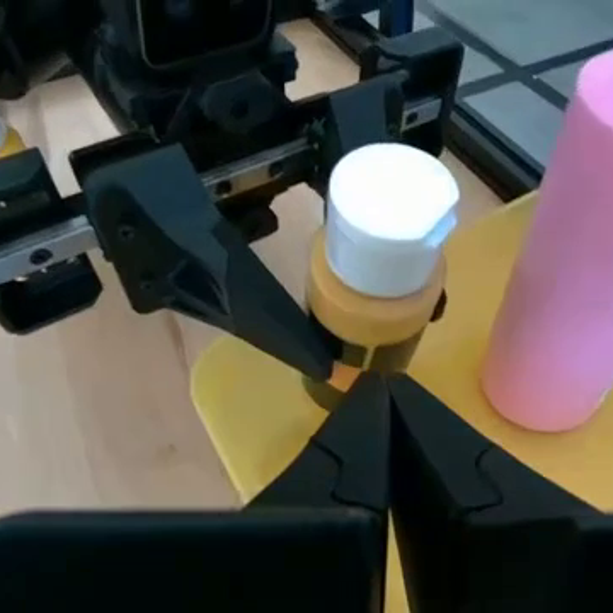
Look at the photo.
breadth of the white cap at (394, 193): 1.1 inches.
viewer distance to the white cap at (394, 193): 4.6 inches.
